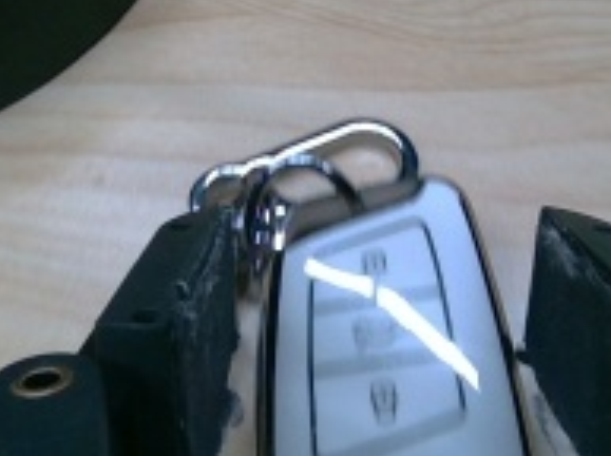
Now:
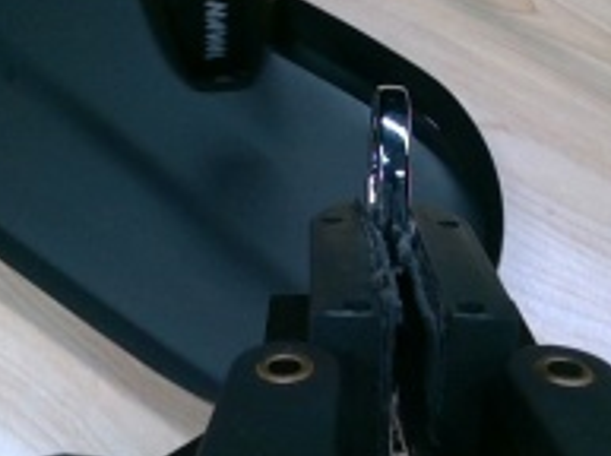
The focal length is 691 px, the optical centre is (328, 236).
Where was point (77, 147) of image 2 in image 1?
out of view
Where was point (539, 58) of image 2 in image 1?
out of view
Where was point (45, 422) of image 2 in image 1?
out of view
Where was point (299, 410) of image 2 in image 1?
on the gripper
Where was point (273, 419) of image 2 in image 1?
on the gripper
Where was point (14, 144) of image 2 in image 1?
out of view
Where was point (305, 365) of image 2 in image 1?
on the gripper
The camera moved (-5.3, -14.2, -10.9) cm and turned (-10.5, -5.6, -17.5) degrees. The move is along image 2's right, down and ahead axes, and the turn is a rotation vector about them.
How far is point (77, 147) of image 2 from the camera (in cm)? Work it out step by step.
In image 1: out of view, so can't triangulate
Depth ≈ 29.6 cm
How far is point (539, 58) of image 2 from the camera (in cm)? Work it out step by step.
In image 1: out of view, so can't triangulate
Depth ≈ 31.3 cm
